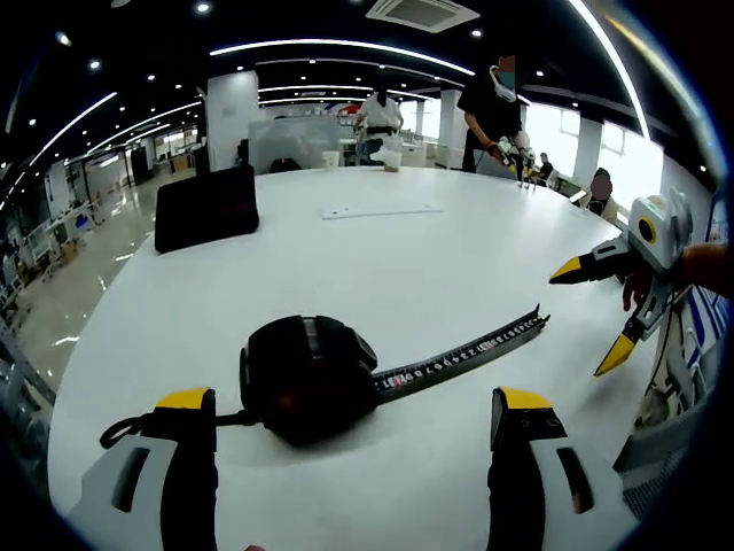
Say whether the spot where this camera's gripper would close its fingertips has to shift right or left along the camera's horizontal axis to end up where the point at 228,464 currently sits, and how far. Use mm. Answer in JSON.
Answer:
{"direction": "left", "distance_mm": 104}

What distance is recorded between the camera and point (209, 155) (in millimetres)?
3846

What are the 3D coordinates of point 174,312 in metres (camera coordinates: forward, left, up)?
(0.251, 0.248, -0.043)

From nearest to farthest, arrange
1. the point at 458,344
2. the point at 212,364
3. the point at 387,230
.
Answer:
1. the point at 212,364
2. the point at 458,344
3. the point at 387,230

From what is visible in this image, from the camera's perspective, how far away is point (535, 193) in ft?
3.481

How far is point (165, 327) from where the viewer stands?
22.9cm

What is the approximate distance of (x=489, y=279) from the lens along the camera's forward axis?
33.2 centimetres

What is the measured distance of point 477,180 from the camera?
1.028 m

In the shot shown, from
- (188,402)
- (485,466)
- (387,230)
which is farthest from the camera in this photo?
(387,230)

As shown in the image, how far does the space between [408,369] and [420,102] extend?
729.5 cm

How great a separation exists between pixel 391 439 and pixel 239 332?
0.614 ft

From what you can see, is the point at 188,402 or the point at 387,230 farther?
the point at 387,230

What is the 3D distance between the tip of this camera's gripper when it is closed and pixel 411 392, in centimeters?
9.1

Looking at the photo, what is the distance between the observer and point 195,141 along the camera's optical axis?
148.45 inches

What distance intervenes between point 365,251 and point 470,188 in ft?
2.319

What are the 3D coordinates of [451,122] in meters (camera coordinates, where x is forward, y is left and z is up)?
(4.883, -2.263, 3.980)

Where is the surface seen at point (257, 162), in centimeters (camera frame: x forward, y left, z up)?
(99.2, 49.9, 56.4)

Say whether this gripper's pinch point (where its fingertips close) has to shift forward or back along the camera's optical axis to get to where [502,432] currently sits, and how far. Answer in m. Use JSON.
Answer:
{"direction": "back", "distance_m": 0.047}

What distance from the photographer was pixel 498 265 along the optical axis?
0.367 meters

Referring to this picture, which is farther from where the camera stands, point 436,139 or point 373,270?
point 436,139

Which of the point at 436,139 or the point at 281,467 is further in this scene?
the point at 436,139

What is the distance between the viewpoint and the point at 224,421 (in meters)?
0.149

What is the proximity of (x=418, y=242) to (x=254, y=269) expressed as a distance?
10.88 inches

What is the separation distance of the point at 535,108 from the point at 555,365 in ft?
22.517

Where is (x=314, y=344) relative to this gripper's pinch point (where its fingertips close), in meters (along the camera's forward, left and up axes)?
(0.009, 0.028, 0.024)

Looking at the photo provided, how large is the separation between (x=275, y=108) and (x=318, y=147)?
5907 mm

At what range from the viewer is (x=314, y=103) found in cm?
520.6
